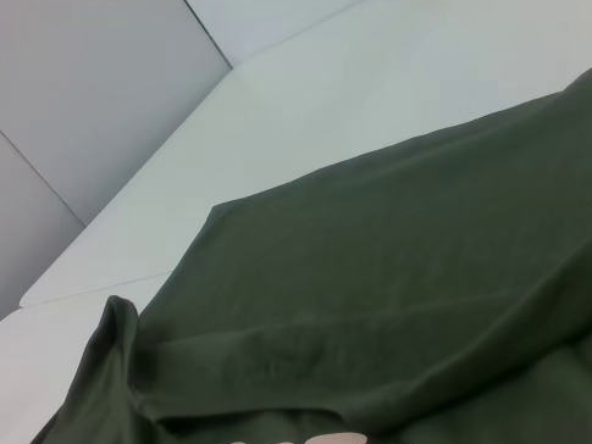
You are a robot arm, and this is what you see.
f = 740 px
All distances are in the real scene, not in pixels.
[request] From the spot at (12,355), how far is the spot at (169,173)?
[reply] 337 mm.
[request] From the spot at (194,84), how far is the spot at (502,129)?
[reply] 842 mm.
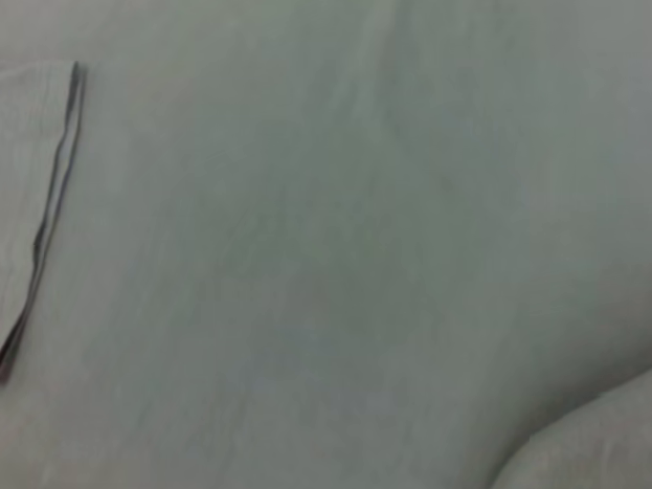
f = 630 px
[request] From the spot at (269,49), how far is the spot at (461,450)?
[reply] 228 mm.
[request] From the spot at (522,191), how far is the spot at (250,218)?
[reply] 126 mm.
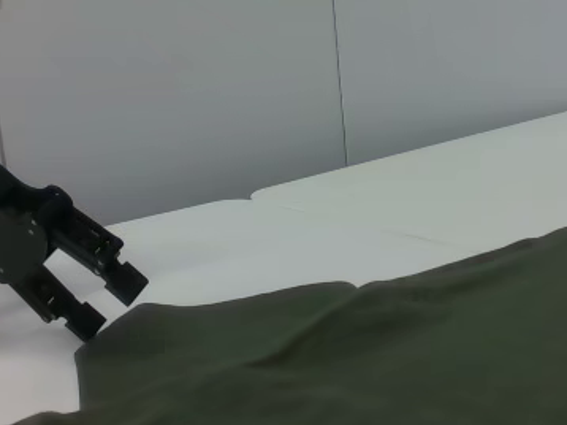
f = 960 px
[request] From the spot at (292,160), how far is the spot at (140,170)?
[reply] 190 mm.
[request] From the spot at (184,351), how far is the spot at (368,129)?
[reply] 655 mm.
